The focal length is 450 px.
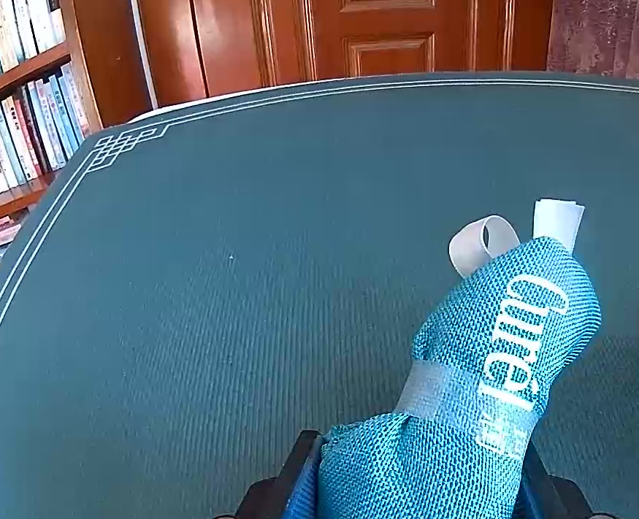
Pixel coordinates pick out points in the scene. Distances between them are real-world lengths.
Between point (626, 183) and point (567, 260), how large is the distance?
20.5 centimetres

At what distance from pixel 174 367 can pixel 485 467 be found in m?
0.143

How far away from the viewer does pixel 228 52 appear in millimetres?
860

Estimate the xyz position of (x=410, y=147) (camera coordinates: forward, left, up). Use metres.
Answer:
(0.297, -0.059, 0.078)

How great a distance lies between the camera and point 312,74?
2.907 feet

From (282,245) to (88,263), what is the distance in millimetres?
129

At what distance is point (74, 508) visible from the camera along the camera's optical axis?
0.139 meters

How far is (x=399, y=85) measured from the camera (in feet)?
1.295

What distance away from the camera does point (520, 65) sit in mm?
854

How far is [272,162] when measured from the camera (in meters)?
0.306

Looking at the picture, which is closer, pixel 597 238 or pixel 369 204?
pixel 597 238

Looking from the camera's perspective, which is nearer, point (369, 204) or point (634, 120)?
point (369, 204)

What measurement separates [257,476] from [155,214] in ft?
0.639

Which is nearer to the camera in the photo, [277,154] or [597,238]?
[597,238]

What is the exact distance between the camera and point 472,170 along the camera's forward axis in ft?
0.869

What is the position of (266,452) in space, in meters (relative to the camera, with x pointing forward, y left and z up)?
(0.147, 0.021, -0.067)

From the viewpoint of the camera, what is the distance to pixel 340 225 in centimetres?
23.9
